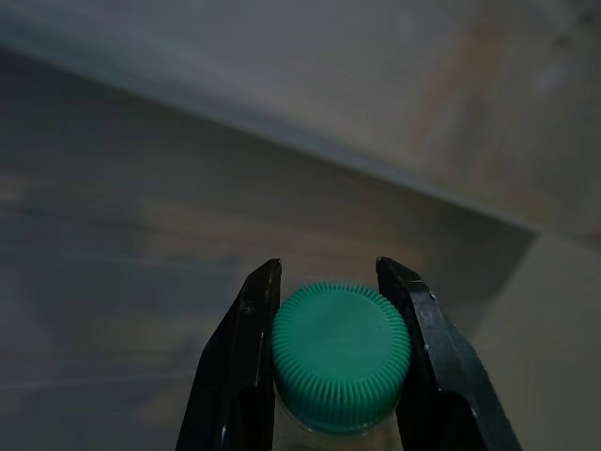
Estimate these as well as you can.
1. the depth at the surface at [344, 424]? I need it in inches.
2.7 inches
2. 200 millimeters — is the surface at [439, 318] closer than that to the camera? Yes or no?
Yes
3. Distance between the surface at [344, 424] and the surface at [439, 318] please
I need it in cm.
2.7 centimeters
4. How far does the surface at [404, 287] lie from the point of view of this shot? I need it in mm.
84 millimeters
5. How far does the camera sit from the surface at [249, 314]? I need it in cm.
7.2 centimeters
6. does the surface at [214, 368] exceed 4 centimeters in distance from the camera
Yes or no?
Yes
